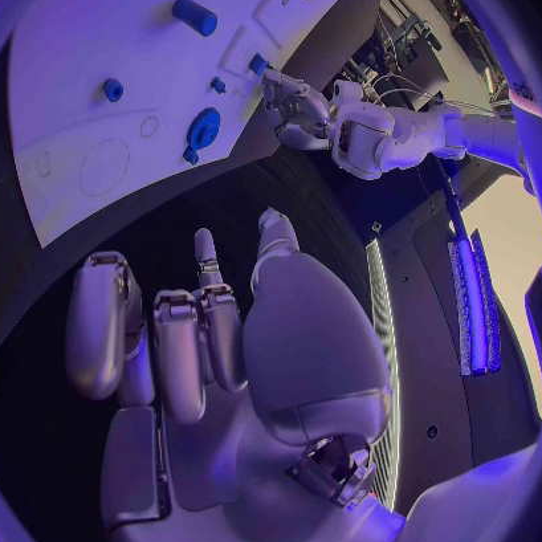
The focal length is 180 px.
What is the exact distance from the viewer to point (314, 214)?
5.778 ft

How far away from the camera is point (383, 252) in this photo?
7.278 feet

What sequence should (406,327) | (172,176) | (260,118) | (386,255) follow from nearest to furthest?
(172,176), (260,118), (406,327), (386,255)

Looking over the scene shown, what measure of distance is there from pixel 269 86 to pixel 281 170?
1432 millimetres

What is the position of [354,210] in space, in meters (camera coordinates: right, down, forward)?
(1.199, -0.691, 2.360)

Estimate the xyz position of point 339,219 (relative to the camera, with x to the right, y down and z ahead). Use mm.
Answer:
(918, -545, 2249)

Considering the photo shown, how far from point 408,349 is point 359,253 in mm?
1387

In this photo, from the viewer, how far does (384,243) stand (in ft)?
7.532

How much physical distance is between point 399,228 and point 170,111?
2.835 metres

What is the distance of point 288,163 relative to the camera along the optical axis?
1.712m

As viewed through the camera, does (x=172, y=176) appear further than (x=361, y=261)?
No

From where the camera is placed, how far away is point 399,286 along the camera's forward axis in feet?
5.401

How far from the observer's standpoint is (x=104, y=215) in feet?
0.570

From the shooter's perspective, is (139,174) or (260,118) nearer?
(139,174)

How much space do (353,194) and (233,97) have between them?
246.5cm

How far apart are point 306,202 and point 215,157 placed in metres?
1.500

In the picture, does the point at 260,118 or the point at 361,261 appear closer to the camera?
the point at 260,118

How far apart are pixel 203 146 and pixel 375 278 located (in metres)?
2.321

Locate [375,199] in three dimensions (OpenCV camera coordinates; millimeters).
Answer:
(1500, -806, 2244)

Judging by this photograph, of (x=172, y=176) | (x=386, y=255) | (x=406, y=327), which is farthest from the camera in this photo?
(x=386, y=255)

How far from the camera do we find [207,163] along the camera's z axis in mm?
350

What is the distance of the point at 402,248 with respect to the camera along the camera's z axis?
1923 mm

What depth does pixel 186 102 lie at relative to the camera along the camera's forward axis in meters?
0.167
